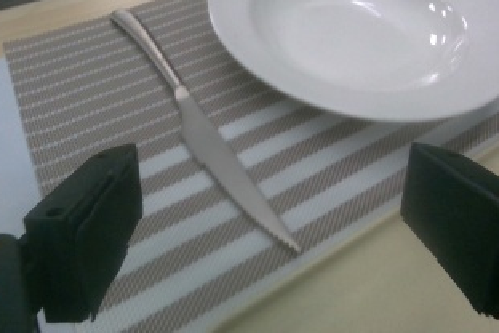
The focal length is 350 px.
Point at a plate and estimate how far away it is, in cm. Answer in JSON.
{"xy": [362, 28], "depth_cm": 27.3}
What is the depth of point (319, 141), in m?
0.214
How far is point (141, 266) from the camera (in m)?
0.168
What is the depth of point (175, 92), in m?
0.230
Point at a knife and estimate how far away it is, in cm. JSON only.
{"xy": [199, 130], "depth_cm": 21.3}
